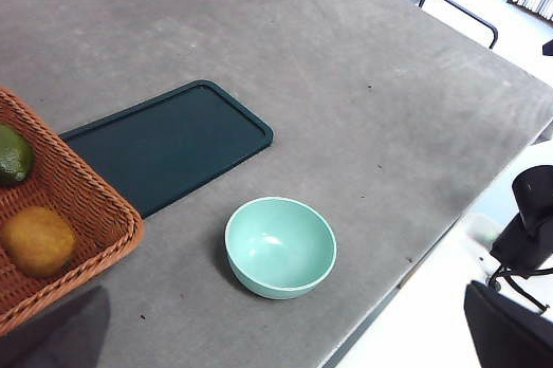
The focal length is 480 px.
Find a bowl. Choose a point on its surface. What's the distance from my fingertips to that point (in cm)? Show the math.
Where the fingertips would meet: at (293, 296), depth ~ 12.3 cm
Bowl: at (279, 243), depth ~ 57.0 cm
Forward = object depth - fingertip depth = 57.0 - 12.3 = 44.7 cm
Right of the fingertips ~ -1.2 cm
Down from the fingertips ~ 4.5 cm
Distance = sqrt(forward**2 + right**2 + down**2) = sqrt(44.7**2 + (-1.2)**2 + 4.5**2) = 44.9 cm
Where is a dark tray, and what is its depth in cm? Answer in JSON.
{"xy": [158, 149], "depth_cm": 62.8}
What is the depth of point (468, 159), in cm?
76.8
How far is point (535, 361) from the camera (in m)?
0.092
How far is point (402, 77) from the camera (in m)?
0.889
